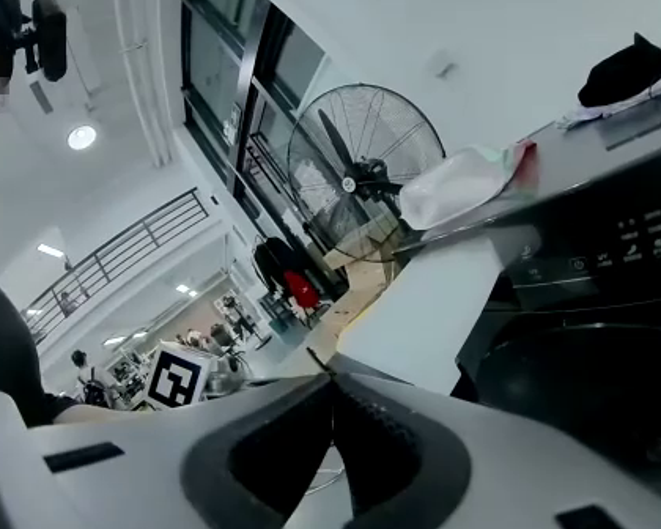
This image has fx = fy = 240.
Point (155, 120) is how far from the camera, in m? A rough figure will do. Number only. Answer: 3.65
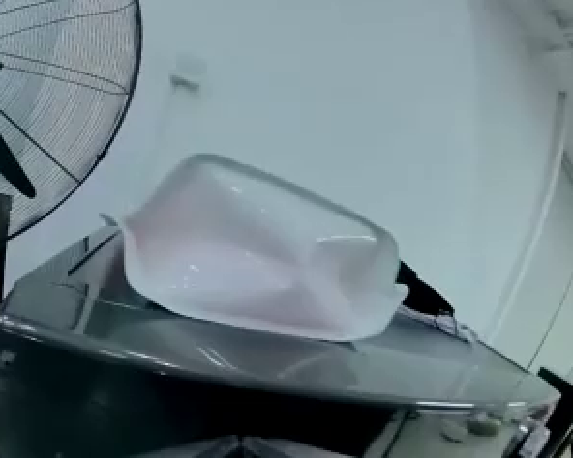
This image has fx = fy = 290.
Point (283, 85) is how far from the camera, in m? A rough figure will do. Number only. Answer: 0.86
